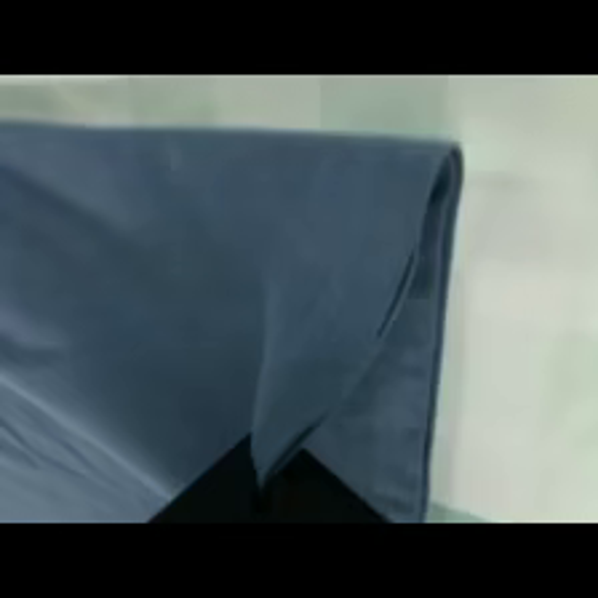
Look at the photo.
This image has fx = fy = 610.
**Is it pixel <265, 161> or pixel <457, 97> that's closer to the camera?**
pixel <457, 97>

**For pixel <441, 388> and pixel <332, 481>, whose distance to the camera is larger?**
pixel <441, 388>

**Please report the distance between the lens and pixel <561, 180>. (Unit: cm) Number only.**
17.0

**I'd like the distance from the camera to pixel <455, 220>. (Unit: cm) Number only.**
19.2

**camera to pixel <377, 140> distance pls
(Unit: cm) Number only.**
19.3

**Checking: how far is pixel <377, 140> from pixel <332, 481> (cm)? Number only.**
10.7

